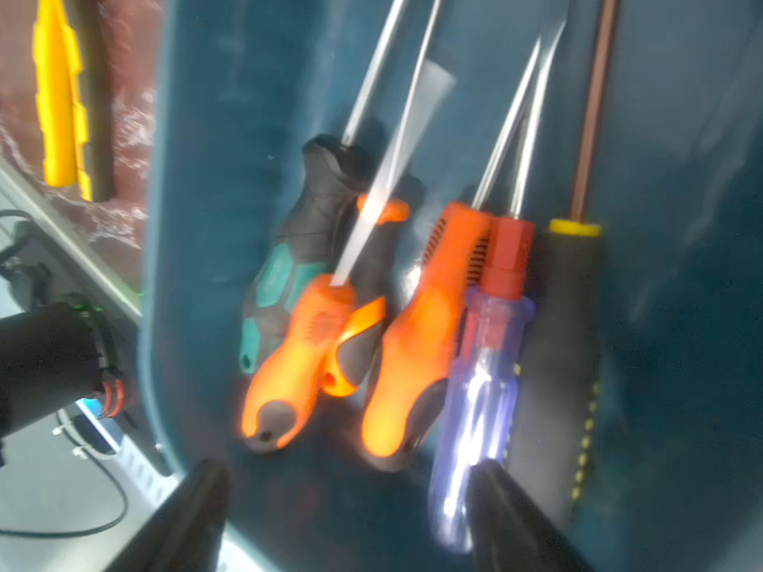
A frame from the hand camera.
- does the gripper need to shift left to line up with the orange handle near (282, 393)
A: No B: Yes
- B
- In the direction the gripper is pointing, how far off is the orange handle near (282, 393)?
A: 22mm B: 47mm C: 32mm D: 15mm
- B
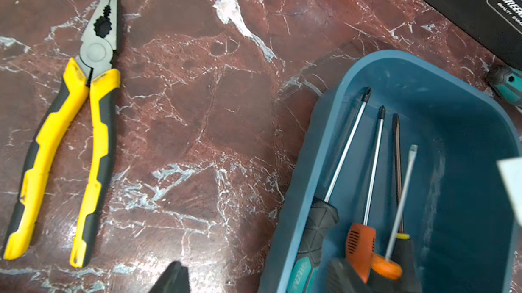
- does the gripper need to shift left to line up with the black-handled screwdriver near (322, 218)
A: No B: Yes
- A
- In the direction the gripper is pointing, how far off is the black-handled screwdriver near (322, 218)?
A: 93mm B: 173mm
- A
